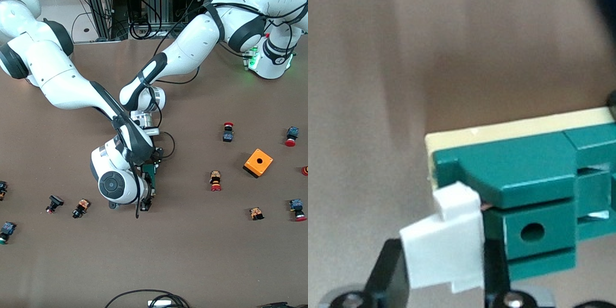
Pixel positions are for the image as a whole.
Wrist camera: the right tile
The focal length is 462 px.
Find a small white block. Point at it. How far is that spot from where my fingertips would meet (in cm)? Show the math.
Where the fingertips would meet: pixel (443, 269), depth ≈ 16.4 cm
Small white block: pixel (443, 239), depth ≈ 14.9 cm
Ahead = object depth - fingertip depth = 14.9 - 16.4 = -1.5 cm
Right of the fingertips ≈ 0.1 cm
Down from the fingertips ≈ -1.5 cm
Straight-line distance = √(ahead² + right² + down²) = √((-1.5)² + 0.1² + (-1.5)²) = 2.1 cm
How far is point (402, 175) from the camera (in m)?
0.193
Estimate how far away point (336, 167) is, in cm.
18.6
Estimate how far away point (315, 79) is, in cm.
17.3
